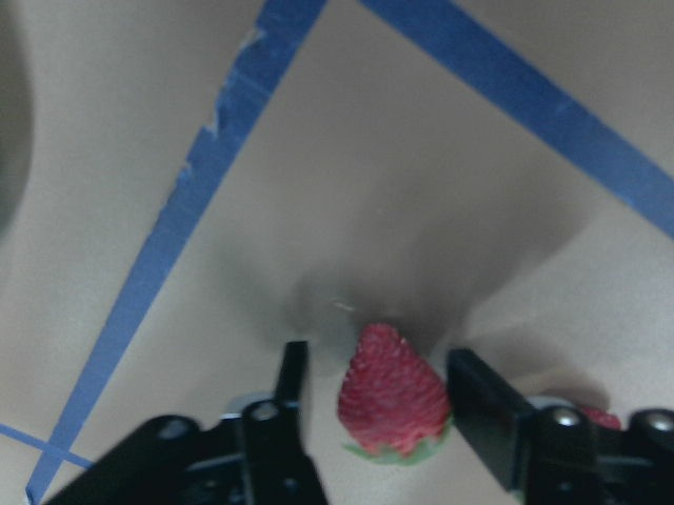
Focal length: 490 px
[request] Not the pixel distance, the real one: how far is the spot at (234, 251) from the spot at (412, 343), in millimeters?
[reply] approximately 57 mm
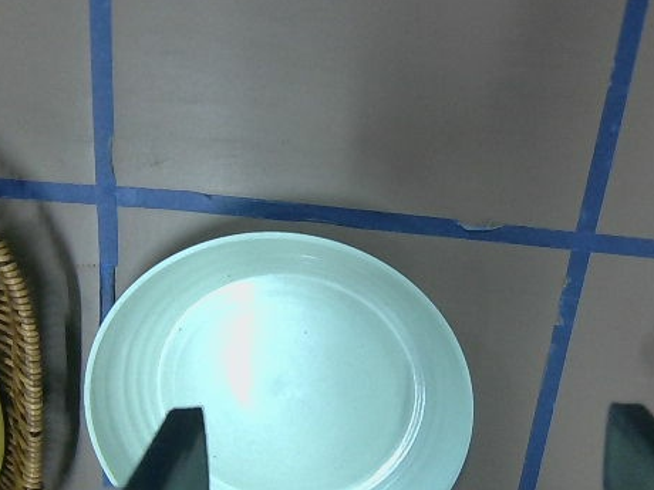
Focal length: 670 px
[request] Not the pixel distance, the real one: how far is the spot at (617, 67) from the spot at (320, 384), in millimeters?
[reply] approximately 213 mm
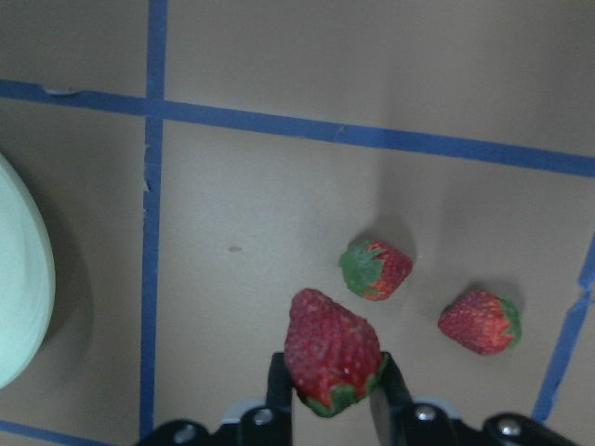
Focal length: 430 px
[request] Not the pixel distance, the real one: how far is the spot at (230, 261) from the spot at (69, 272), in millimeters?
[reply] approximately 101 mm
